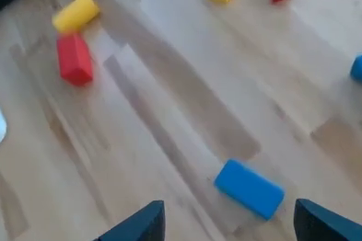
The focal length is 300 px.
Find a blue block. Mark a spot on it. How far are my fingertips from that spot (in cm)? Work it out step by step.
Where the fingertips would meet: pixel (233, 212), depth ≈ 10.9 cm
Blue block: pixel (250, 188), depth ≈ 27.6 cm
Forward = object depth - fingertip depth = 27.6 - 10.9 = 16.7 cm
Right of the fingertips ≈ 3.2 cm
Down from the fingertips ≈ 0.7 cm
Total distance = sqrt(forward^2 + right^2 + down^2) = sqrt(16.7^2 + 3.2^2 + 0.7^2) = 17.0 cm
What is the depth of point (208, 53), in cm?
36.5
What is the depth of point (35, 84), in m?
0.416
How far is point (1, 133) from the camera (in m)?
0.393
